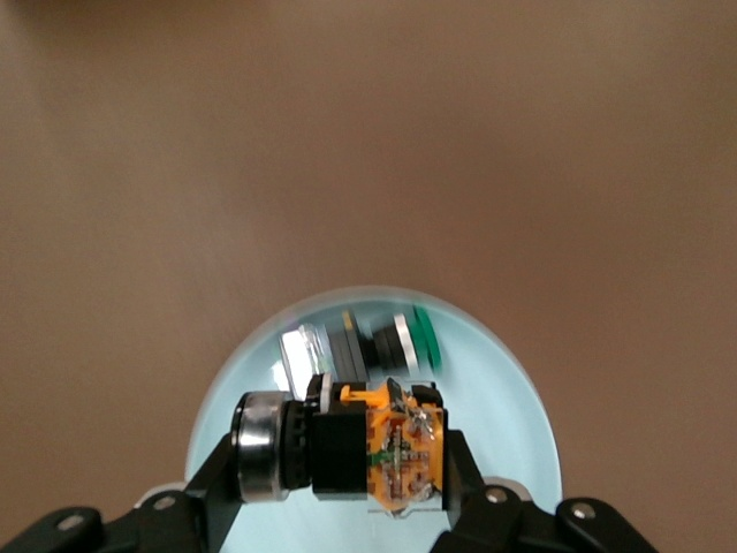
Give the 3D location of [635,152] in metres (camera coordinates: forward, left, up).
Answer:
(0.293, -0.174, 0.085)

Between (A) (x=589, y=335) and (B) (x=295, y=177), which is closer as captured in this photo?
(A) (x=589, y=335)

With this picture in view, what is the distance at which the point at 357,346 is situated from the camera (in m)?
0.225

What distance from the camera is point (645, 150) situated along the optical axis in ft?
0.961

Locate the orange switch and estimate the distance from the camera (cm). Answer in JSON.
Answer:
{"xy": [375, 448], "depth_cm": 13.5}

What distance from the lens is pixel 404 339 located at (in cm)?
22.7

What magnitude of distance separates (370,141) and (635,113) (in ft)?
0.597

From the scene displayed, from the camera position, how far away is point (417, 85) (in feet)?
1.005

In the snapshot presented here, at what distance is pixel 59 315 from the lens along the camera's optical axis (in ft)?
0.843

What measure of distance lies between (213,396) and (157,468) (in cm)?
5.1

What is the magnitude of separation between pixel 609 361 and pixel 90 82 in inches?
14.99

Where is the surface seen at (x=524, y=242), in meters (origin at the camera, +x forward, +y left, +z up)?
(0.273, -0.093, 0.024)

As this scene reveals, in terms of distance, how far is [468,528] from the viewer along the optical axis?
0.310 feet

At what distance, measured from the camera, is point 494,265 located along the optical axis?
268 millimetres

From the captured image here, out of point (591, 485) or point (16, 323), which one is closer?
point (591, 485)

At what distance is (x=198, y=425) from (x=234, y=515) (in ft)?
0.290

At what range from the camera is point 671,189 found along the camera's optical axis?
0.285 m

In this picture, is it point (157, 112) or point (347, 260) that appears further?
point (157, 112)
